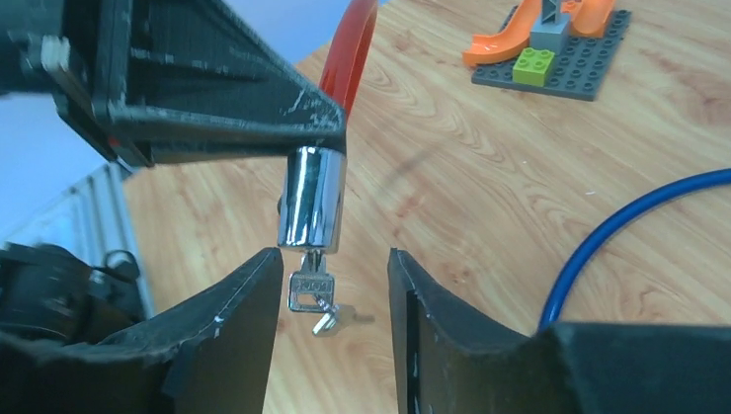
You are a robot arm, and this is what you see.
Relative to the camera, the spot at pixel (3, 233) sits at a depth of 23.8 inches.
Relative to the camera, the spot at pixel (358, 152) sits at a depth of 19.1 inches.
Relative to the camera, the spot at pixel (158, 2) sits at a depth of 6.1 inches.
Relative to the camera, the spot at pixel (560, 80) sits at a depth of 17.4 inches.
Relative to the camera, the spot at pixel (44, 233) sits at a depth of 22.9 inches.
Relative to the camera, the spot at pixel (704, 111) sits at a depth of 15.2 inches.
